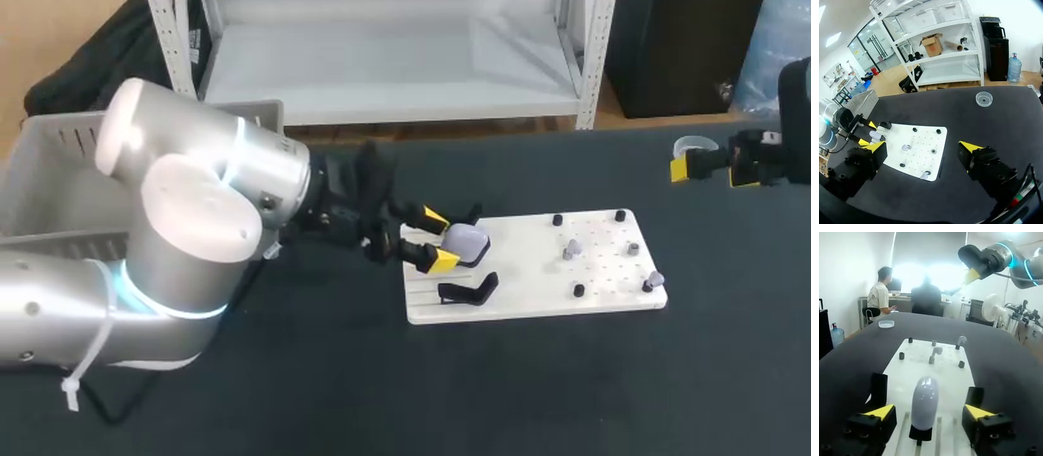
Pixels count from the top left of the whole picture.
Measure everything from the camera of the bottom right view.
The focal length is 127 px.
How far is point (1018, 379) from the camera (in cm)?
23.7
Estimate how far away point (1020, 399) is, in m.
0.183
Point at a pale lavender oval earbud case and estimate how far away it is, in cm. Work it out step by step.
Position in the image: (924, 403)
Edge pixels: (912, 402), (937, 404)
Size in the image = sqrt((937 - 912)**2 + (404 - 402)**2) = 25 px
Actual size ~ 2.2 cm
Distance = focal length * actual size / size in the image = 127 * 2.2 / 25 = 11.2 cm
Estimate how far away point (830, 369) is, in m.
0.200
